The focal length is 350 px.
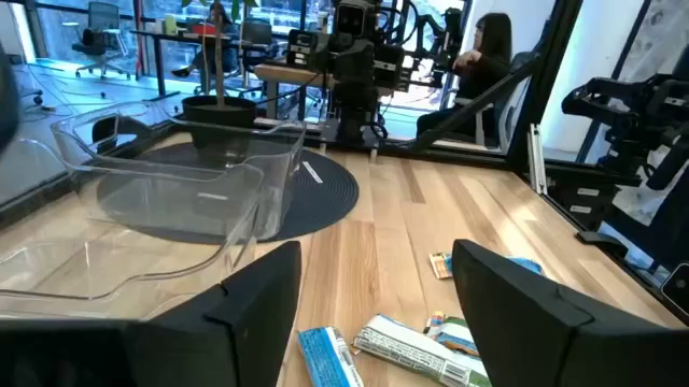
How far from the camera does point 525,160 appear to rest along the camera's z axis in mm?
730

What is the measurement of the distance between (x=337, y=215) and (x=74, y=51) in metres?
5.298

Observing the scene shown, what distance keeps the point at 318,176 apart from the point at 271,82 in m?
1.658

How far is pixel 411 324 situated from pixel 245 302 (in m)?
0.277

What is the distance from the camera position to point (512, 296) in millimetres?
74

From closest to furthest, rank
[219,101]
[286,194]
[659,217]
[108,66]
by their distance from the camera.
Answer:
[286,194], [219,101], [659,217], [108,66]

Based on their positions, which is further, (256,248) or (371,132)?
(371,132)

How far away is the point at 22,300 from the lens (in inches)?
11.12

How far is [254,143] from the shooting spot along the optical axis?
54.8cm

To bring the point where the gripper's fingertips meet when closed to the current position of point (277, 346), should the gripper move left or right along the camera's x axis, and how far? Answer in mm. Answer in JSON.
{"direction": "left", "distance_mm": 27}

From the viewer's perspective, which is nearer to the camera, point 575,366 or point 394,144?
point 575,366

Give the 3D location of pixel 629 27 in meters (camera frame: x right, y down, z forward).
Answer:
(2.214, -1.335, 2.708)

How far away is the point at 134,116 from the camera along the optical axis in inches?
24.44

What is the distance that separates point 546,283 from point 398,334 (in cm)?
22.5

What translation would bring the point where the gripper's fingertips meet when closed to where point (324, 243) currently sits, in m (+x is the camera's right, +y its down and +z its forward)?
(-0.037, 0.036, 0.308)

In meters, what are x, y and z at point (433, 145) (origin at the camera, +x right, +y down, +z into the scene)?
(0.192, -0.115, 0.775)

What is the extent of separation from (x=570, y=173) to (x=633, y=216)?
2134 mm

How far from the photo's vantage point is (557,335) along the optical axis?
6.1 centimetres

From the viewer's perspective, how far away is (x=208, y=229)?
1.293 feet

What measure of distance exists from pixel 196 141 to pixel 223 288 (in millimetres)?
561

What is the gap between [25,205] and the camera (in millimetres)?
393

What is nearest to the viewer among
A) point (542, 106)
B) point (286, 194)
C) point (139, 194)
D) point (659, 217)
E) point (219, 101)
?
point (139, 194)

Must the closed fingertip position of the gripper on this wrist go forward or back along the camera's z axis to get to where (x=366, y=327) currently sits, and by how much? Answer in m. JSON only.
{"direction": "forward", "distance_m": 0.176}

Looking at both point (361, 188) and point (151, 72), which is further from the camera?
point (151, 72)

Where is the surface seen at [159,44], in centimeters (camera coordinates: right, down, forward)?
(-220.6, -180.3, 407.6)

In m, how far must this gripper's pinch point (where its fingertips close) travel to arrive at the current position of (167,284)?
0.258

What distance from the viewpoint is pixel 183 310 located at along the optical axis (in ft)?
0.210
